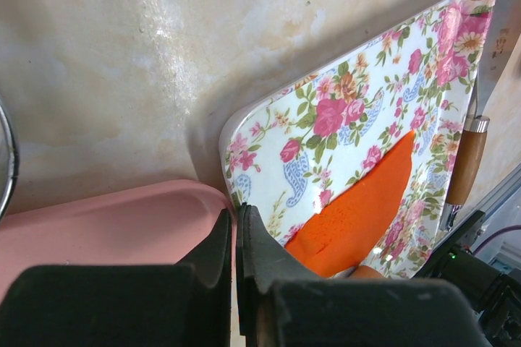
- Coming at the turned wood handle from the side nearest the gripper: is that from the left or right in the image?
- left
- Could the gripper sweep through the whole left half of the photo and hit the turned wood handle?
- no
